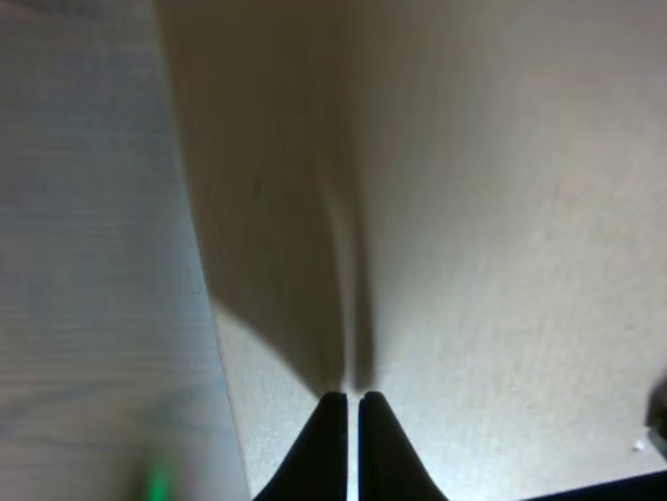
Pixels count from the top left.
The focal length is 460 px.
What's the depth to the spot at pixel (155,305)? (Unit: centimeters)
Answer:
~22.5 centimeters
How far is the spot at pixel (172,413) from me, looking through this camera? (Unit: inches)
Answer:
~11.0 inches
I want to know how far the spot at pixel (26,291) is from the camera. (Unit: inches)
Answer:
~8.3 inches
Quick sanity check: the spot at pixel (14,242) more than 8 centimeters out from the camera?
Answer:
yes
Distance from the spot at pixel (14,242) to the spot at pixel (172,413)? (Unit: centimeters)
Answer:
~13.6 centimeters
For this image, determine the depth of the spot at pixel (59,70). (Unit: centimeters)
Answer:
~15.7 centimeters
